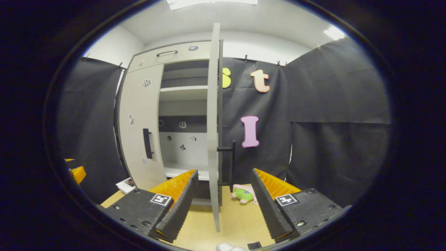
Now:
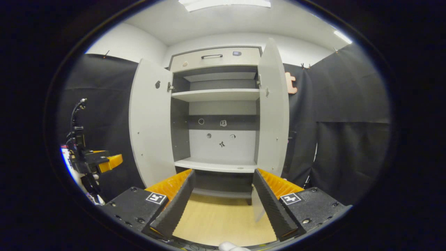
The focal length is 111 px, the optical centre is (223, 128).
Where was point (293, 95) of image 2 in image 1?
[265, 94]
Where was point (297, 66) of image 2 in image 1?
[272, 64]
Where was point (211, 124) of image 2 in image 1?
[170, 125]
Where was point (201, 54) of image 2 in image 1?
[157, 52]
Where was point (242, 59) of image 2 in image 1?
[198, 54]
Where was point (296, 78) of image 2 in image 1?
[270, 76]
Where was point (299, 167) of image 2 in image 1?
[273, 170]
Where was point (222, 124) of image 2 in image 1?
[181, 125]
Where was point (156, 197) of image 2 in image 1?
on the gripper
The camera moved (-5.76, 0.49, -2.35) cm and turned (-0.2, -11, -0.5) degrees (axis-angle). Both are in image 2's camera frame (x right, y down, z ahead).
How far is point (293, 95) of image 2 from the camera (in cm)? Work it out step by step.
Same point in image 1: (265, 94)
Lens distortion: too large to triangulate
Estimated depth ≈ 39.0 cm
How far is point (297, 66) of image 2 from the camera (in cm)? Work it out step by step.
Same point in image 1: (272, 64)
Lens distortion: too large to triangulate
Estimated depth ≈ 38.2 cm
